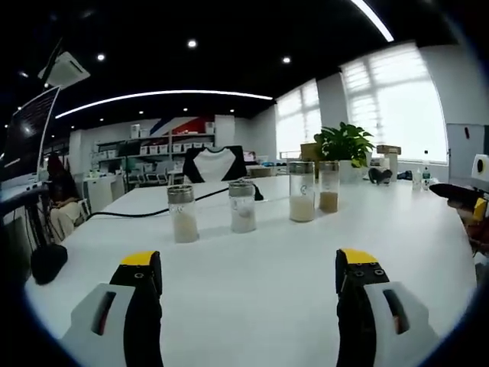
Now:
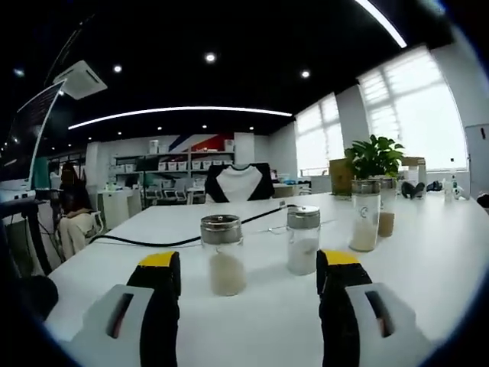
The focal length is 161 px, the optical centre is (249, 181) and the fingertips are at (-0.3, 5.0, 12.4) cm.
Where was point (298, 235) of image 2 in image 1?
[240, 203]
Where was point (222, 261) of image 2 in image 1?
[182, 217]
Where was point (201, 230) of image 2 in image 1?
[167, 196]
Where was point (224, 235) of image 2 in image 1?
[183, 197]
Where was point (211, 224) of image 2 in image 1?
[174, 190]
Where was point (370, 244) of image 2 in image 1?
[307, 216]
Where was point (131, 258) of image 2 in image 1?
[119, 226]
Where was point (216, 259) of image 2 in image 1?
[178, 216]
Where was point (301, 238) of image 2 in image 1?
[242, 206]
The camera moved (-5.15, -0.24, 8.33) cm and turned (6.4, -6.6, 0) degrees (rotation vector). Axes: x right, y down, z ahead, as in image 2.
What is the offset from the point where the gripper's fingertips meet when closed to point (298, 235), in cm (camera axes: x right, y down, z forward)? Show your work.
Match in image 1: (240, 203)
Lens distortion: too large to triangulate
Depth by eye ~ 18.3 cm
Right of the camera ~ 6.0 cm
Down from the camera ~ 6.5 cm
From the fingertips = (right, down, depth) - fingertips = (6.0, 6.5, 18.3) - (-0.3, 5.0, 12.4) = (6.3, 1.5, 5.9) cm
Would closing now pinch that exact spot? no
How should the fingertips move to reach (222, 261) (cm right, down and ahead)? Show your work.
Match in image 1: (182, 217)
Lens distortion: too large to triangulate
Depth by eye ~ 14.8 cm
Right of the camera ~ -2.7 cm
Down from the camera ~ 8.1 cm
From the fingertips = (right, down, depth) - fingertips = (-2.7, 8.1, 14.8) - (-0.3, 5.0, 12.4) = (-2.4, 3.1, 2.4) cm
Would closing now pinch that exact spot? no
